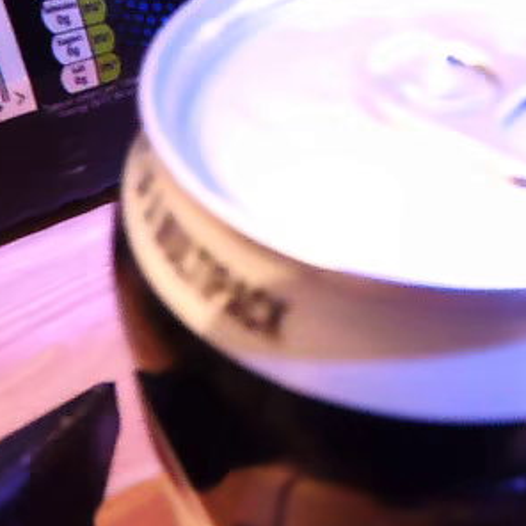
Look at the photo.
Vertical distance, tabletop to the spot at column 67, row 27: 56mm
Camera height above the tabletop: 156mm
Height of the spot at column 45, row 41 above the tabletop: 55mm
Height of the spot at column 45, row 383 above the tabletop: 0mm
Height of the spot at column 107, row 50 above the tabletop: 48mm
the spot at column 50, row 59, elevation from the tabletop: 50mm
